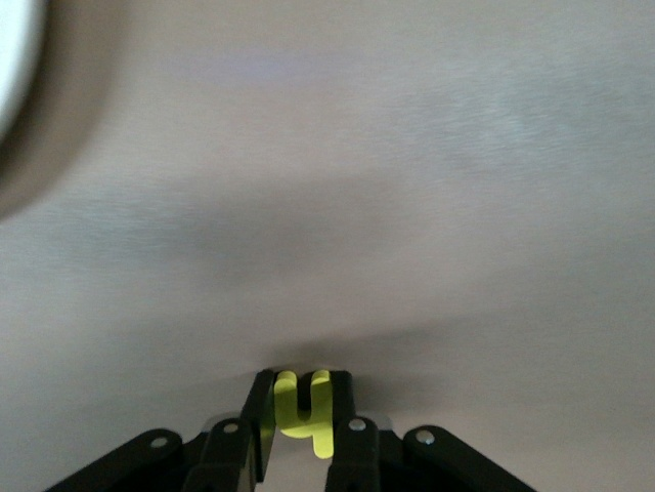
How far back from the lens is the small yellow letter at (321, 418)?
14.0 cm
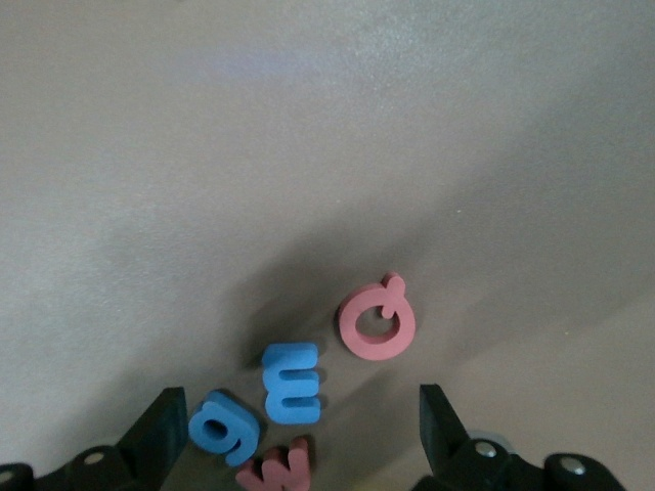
How far back from the lens is the spot at pixel (233, 233)?
16.4 cm
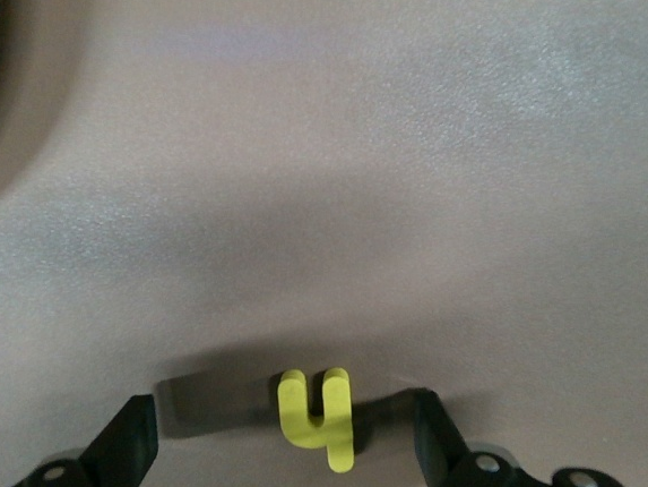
How far back from the lens is the spot at pixel (471, 379)?
14.3 cm
